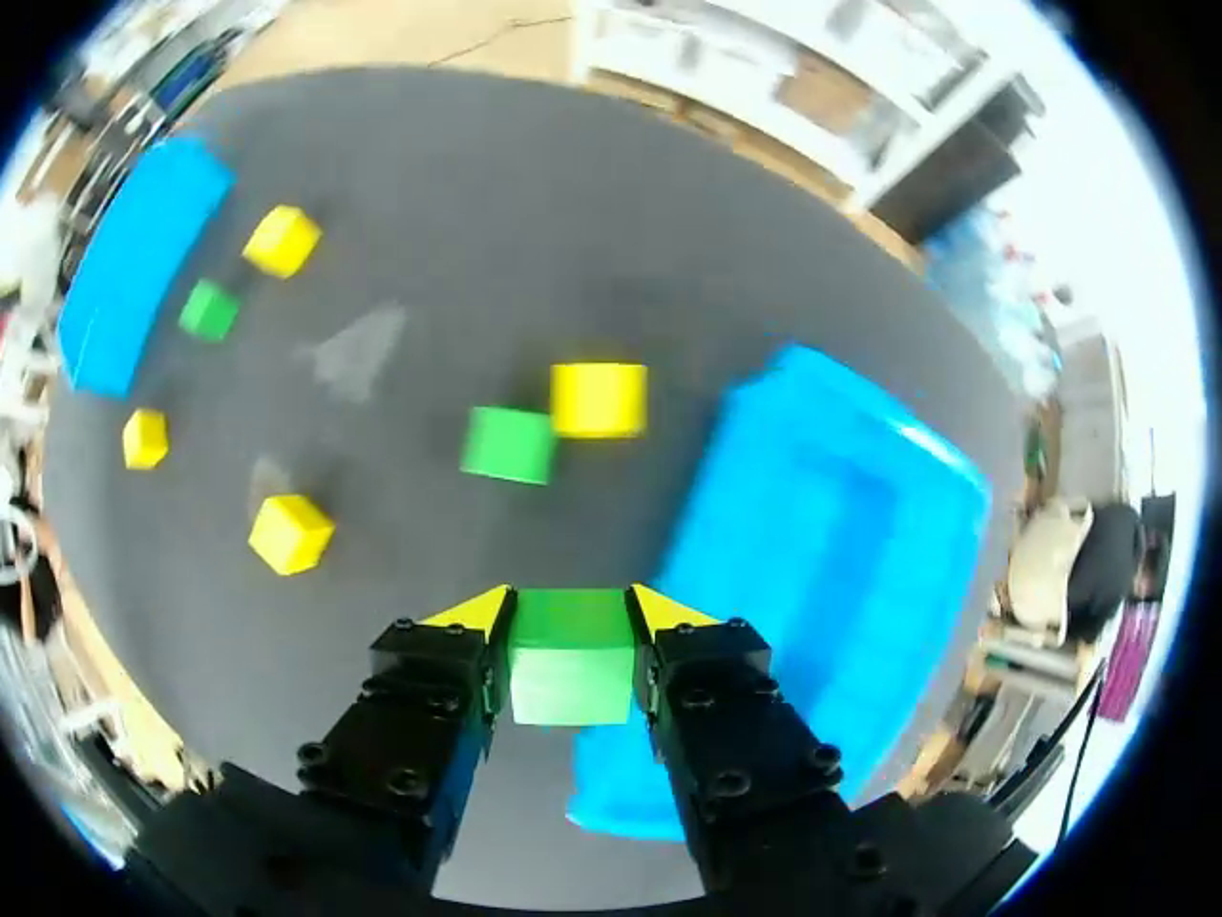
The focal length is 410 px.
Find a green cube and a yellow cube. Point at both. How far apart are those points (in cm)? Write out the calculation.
Green cube: at (569, 669), depth ≈ 9.0 cm
Yellow cube: at (596, 400), depth ≈ 17.2 cm
Offset across the image ≈ 7.6 cm
Depth offset = 17.2 - 9.0 = 8.2 cm
Total distance = √(offset across the image² + depth offset²) = √(7.6² + 8.2²) = 11.2 cm
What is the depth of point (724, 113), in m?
1.00
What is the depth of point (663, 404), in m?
0.20
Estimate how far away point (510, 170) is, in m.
0.21
